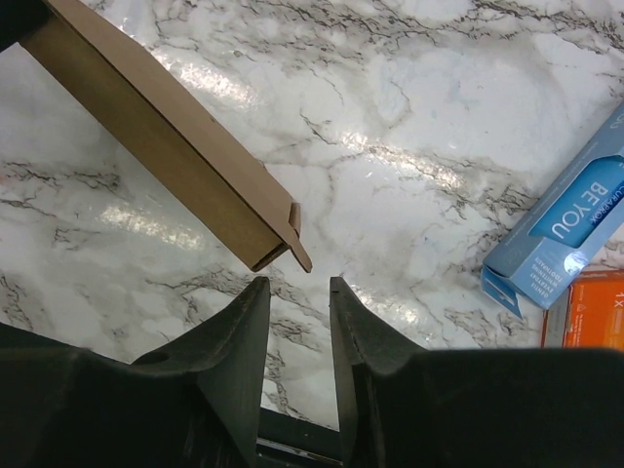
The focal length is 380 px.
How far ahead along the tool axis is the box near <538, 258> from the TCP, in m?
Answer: 0.059 meters
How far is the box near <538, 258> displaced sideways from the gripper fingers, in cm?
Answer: Right by 14.6 centimeters
